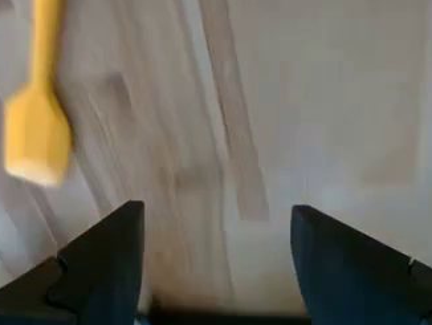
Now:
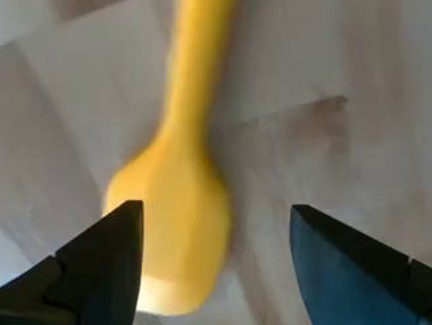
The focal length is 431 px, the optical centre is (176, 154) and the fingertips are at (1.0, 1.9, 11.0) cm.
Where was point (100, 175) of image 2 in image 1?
[2, 96]
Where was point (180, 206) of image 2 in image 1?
[39, 119]
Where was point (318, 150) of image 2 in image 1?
[113, 101]
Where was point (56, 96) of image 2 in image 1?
out of view
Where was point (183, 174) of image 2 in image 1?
[39, 102]
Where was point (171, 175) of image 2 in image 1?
[37, 103]
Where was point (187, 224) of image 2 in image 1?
[43, 130]
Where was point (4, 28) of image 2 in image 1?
out of view
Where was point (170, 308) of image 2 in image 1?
[44, 179]
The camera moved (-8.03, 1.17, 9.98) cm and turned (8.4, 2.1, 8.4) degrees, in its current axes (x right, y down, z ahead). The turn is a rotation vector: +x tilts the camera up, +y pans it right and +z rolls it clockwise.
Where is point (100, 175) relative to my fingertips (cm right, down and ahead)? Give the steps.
In image 1: (2, 96)
Lens distortion: small
Corrected for the turn = (2, 96) rotated by (-8.4, -2.1, -8.4) degrees = (-18, 186)
Parallax in x = -18 - 100 = -118 px
Pixels from centre = -18 - 176 = -194 px
Depth = (focal length × move right - pixels from centre × move ahead) / parallax = (431 × (-8.03) - (-194) × 9.98) / (-118) = (-3460.93 - (-1936.12)) / (-118) = -1524.81 / (-118) = 12.9 cm
Right of the camera = (x - centre x) × depth / focal length = (100 - 176) × 12.9 / 431 = -2.3 cm
Down from the camera = (y - centre y) × depth / focal length = (175 - 154) × 12.9 / 431 = 0.6 cm
From the fingertips = (right, down, depth) - fingertips = (-2.3, 0.6, 12.9) - (1.0, 1.9, 11.0) = (-3.3, -1.3, 1.9) cm
Is that point where the fingertips would close? no
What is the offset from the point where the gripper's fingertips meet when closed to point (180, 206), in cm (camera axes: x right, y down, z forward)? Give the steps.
In image 1: (39, 119)
Lens distortion: small
Corrected for the turn = (39, 119) rotated by (-8.4, -2.1, -8.4) degrees = (22, 204)
Parallax in x = 22 - 180 = -158 px
Pixels from centre = 22 - 176 = -154 px
Depth = (focal length × move right - pixels from centre × move ahead) / parallax = (431 × (-8.03) - (-154) × 9.98) / (-158) = (-3460.93 - (-1536.92)) / (-158) = -1924.01 / (-158) = 12.2 cm
Right of the camera = (x - centre x) × depth / focal length = (180 - 176) × 12.2 / 431 = 0.1 cm
Down from the camera = (y - centre y) × depth / focal length = (206 - 154) × 12.2 / 431 = 1.5 cm
From the fingertips = (right, down, depth) - fingertips = (0.1, 1.5, 12.2) - (1.0, 1.9, 11.0) = (-0.9, -0.4, 1.2) cm
Is that point where the fingertips would close? maybe
